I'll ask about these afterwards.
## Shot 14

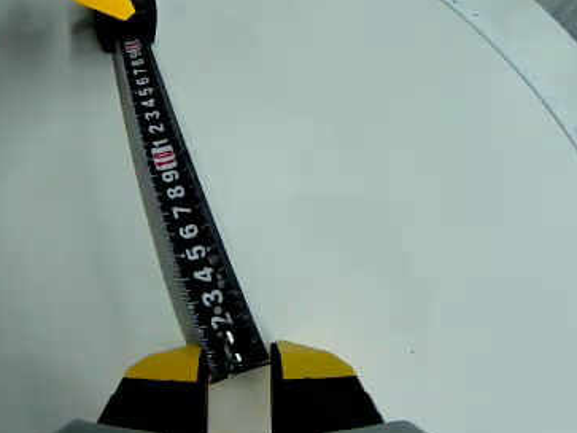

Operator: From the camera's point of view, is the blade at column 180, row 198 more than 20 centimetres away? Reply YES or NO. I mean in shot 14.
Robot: NO
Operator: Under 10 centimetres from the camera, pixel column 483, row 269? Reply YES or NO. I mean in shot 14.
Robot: NO
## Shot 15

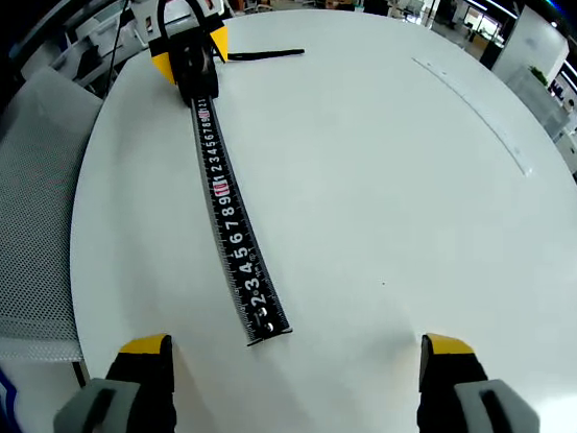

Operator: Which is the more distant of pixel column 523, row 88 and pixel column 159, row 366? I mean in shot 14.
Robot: pixel column 523, row 88
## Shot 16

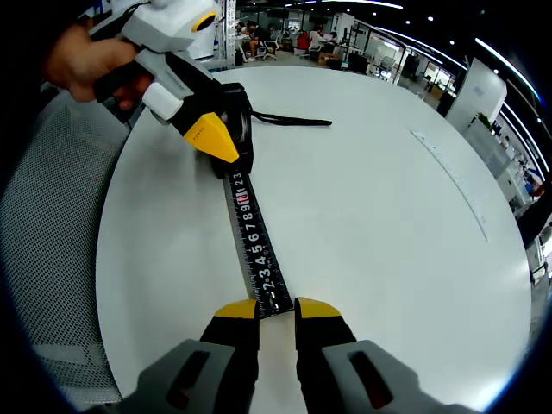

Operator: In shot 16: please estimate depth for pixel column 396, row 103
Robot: approximately 40.0 centimetres
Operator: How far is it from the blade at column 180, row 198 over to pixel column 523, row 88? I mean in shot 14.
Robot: approximately 36.3 centimetres
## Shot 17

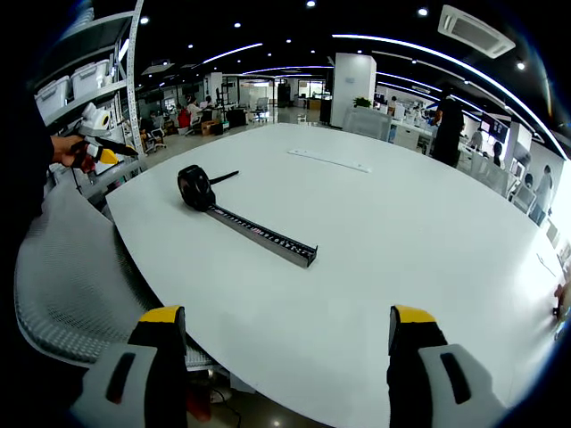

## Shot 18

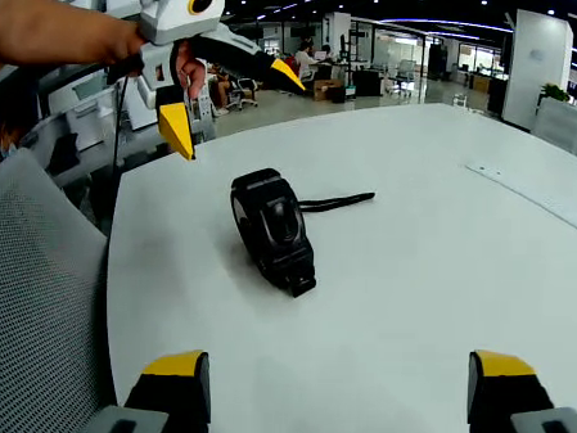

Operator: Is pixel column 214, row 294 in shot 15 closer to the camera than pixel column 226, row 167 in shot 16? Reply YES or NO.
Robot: YES
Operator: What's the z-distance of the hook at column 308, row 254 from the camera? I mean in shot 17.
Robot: approximately 25.5 centimetres
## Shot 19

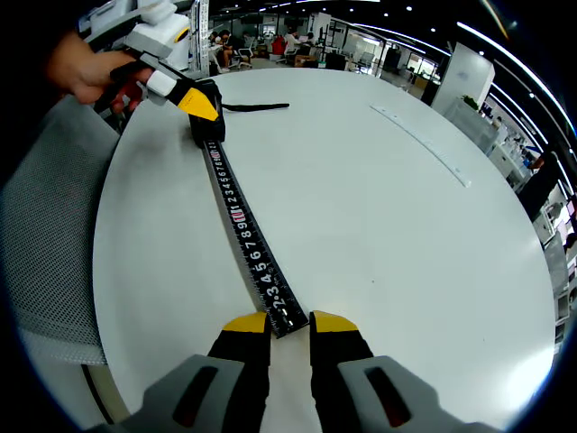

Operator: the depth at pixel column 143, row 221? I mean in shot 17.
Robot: approximately 32.8 centimetres
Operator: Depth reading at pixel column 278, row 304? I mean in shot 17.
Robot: approximately 20.9 centimetres
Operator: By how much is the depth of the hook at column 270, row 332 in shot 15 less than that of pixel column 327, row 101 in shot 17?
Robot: 475.3 centimetres
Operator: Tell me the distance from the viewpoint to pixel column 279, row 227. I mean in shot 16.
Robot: approximately 15.7 centimetres
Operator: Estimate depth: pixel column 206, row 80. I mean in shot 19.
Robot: approximately 18.3 centimetres
